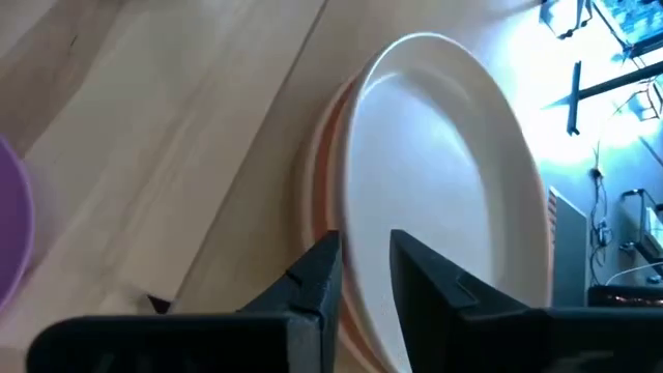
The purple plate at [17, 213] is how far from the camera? ~0.203 m
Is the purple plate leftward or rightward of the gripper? left
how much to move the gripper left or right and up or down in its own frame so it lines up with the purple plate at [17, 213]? left: 0.206 m / down: 0.031 m
